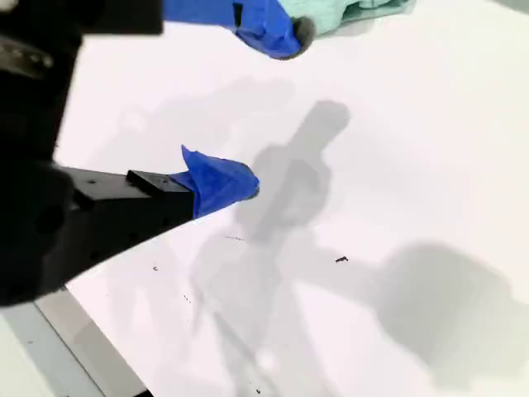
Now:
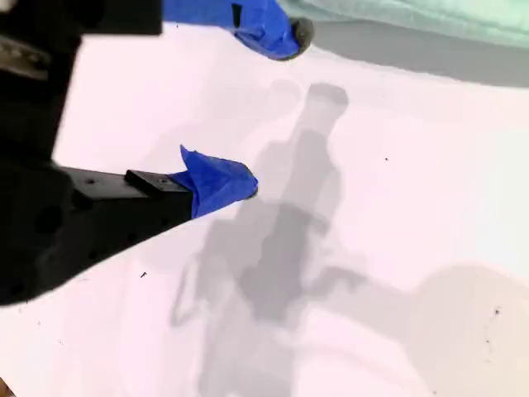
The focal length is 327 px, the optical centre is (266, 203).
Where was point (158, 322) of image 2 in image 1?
[362, 317]
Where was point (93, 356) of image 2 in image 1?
[241, 330]
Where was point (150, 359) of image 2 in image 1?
[340, 358]
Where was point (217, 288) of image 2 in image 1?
[489, 295]
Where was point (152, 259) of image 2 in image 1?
[363, 229]
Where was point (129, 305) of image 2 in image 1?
[311, 283]
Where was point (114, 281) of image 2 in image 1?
[287, 246]
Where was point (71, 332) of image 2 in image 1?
[205, 293]
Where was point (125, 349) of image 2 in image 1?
[296, 335]
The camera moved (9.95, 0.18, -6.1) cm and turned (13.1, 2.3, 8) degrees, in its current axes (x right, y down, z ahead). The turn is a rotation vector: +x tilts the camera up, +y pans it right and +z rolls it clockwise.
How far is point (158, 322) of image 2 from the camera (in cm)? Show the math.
In image 1: (362, 317)
Lens distortion: small
With the camera's turn undone = (362, 317) rotated by (-13.1, -2.3, -8) degrees = (379, 392)
Shift in x = 379 − 158 = 221 px
Pixels from centre = 379 − 266 = 113 px
Depth = (focal length × move right − pixels from centre × move ahead) / shift = (327 × 9.95 − 113 × (-6.1)) / 221 = (3253.65 − (-689.3)) / 221 = 3942.95 / 221 = 17.8 cm
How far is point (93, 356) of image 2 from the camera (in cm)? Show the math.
In image 1: (241, 330)
Lens distortion: small
With the camera's turn undone = (241, 330) rotated by (-13.1, -2.3, -8) degrees = (250, 430)
Shift in x = 250 − 93 = 157 px
Pixels from centre = 250 − 266 = -16 px
Depth = (focal length × move right − pixels from centre × move ahead) / shift = (327 × 9.95 − (-16) × (-6.1)) / 157 = (3253.65 − 97.6) / 157 = 3156.05 / 157 = 20.1 cm
